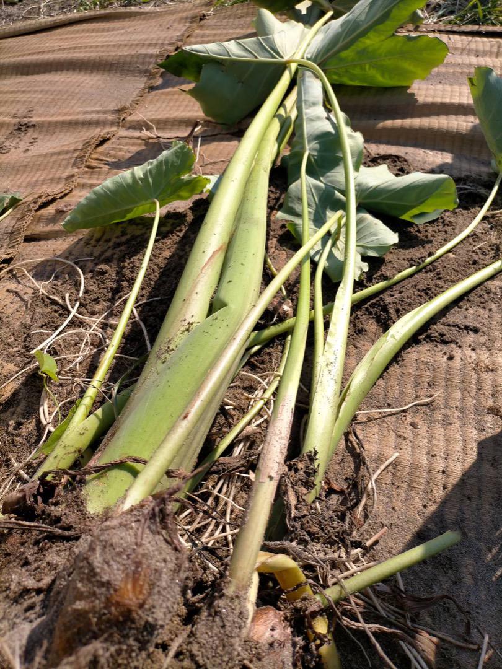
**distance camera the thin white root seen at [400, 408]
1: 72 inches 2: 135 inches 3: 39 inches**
3

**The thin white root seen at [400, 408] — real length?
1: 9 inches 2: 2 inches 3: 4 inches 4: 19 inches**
3

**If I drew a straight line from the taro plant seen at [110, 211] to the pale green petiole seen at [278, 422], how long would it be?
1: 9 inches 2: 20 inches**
2

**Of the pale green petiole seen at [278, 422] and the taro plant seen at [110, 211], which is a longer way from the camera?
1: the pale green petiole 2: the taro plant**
2

